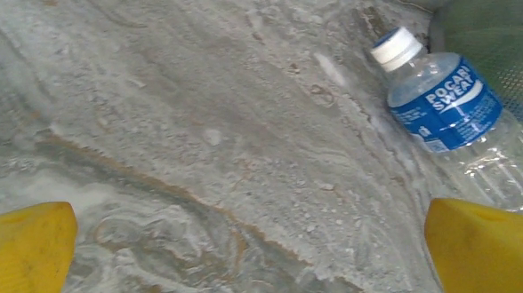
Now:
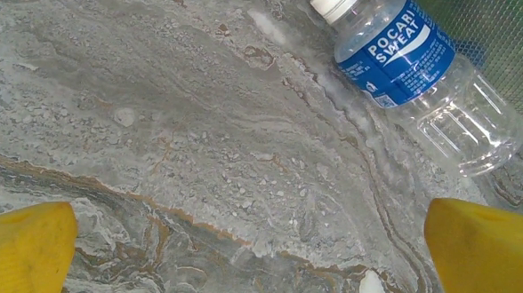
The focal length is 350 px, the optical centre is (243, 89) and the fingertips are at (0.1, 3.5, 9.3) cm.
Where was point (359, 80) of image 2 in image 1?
[412, 124]
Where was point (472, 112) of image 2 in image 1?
[518, 162]
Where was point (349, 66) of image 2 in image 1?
[405, 110]
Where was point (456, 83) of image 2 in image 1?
[504, 135]
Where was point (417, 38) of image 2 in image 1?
[472, 91]
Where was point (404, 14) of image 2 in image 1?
[459, 69]
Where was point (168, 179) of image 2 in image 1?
[246, 197]
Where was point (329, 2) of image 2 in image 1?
[390, 52]
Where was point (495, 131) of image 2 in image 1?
out of view
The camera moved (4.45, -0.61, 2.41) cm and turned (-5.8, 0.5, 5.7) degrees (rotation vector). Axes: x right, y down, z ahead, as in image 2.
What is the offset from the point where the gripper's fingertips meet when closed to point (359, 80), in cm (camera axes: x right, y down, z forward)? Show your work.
Match in image 1: (412, 124)
Lens distortion: small
With the camera's turn undone = (412, 124) rotated by (5.8, -0.5, -5.7) degrees = (409, 72)
Disparity in x = 409 - 359 = 50 px
Pixels from centre = 409 - 243 = 166 px
Depth = (focal length * move right - pixels from centre * move ahead) / disparity = (350 * 4.45 - 166 * 2.41) / 50 = (1557.5 - 400.06) / 50 = 1157.44 / 50 = 23.1 cm
Right of the camera = (x - centre x) * depth / focal length = (359 - 243) * 23.1 / 350 = 7.7 cm
Down from the camera = (y - centre y) * depth / focal length = (80 - 89) * 23.1 / 350 = -0.6 cm
Offset = (right, down, depth) - fingertips = (7.7, -0.6, 23.1) - (0.1, 3.5, 9.3) = (7.6, -4.1, 13.8) cm
If I closed now, would that point be between the fingertips? no
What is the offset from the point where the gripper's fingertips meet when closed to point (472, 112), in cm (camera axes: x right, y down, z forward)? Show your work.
Match in image 1: (518, 162)
Lens distortion: small
With the camera's turn undone = (518, 162) rotated by (5.8, -0.5, -5.7) degrees = (514, 99)
Disparity in x = 514 - 472 = 42 px
Pixels from centre = 514 - 243 = 271 px
Depth = (focal length * move right - pixels from centre * move ahead) / disparity = (350 * 4.45 - 271 * 2.41) / 42 = (1557.5 - 653.11) / 42 = 904.39 / 42 = 21.5 cm
Right of the camera ≈ 14.2 cm
Down from the camera ≈ 1.4 cm
Offset = (right, down, depth) - fingertips = (14.2, 1.4, 21.5) - (0.1, 3.5, 9.3) = (14.1, -2.1, 12.2) cm
If I closed now, would that point be between the fingertips? no
